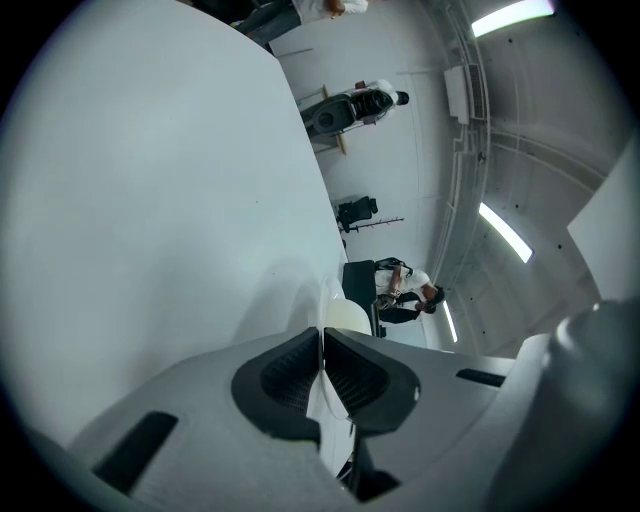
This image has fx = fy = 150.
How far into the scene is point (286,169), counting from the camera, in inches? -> I'd say 7 inches.
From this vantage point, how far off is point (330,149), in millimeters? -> It's 2607 millimeters away.
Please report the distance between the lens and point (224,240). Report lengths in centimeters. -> 8 centimeters.
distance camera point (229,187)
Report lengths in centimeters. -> Point (229,187) sits about 9 centimeters away.
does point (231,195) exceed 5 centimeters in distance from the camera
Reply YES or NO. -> YES.
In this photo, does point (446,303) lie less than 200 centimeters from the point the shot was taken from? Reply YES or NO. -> NO.
